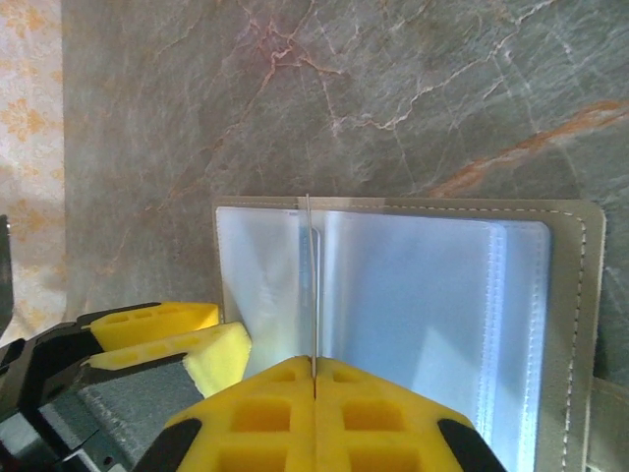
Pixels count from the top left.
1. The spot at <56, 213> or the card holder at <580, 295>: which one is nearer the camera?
The card holder at <580, 295> is closer to the camera.
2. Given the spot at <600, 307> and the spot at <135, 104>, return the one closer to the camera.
That would be the spot at <600, 307>.
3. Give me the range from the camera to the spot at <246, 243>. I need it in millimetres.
The camera is 178 mm from the spot at <246, 243>.
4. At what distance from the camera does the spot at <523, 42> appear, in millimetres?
Its depth is about 99 mm.
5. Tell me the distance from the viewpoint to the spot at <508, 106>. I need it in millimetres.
I'd estimate 102 mm.
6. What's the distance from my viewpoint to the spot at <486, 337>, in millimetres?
Estimated at 101 mm.
